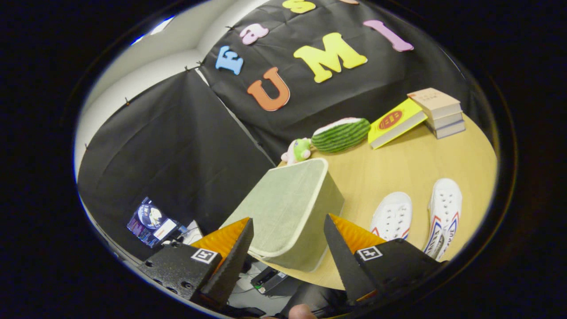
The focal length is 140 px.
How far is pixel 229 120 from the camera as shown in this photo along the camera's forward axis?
1119mm

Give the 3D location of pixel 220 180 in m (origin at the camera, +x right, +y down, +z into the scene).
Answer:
(-0.551, 0.177, 1.081)

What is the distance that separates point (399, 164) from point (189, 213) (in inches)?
55.36

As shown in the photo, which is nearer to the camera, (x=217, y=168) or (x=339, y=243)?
(x=339, y=243)

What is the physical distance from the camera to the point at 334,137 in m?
0.590

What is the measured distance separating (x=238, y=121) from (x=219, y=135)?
0.218 m

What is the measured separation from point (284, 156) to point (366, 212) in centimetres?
67.2

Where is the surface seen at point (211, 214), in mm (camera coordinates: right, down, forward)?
(-651, 523, 1015)

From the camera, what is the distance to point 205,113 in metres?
1.003

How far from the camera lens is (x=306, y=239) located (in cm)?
22.3

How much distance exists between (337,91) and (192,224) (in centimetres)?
159.8

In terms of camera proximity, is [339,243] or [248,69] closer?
[339,243]

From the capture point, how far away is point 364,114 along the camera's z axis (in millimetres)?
682

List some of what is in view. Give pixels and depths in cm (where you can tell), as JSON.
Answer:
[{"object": "stuffed toy", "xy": [297, 150], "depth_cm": 74.0}, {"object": "storage box", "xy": [288, 208]}, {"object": "table", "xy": [399, 168], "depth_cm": 34.8}, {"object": "watermelon plush", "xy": [341, 134], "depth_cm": 56.6}]

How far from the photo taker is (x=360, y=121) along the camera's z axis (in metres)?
0.542

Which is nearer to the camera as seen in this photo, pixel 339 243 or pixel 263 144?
pixel 339 243

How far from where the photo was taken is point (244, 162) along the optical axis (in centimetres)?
118.5

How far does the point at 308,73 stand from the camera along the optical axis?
0.668m
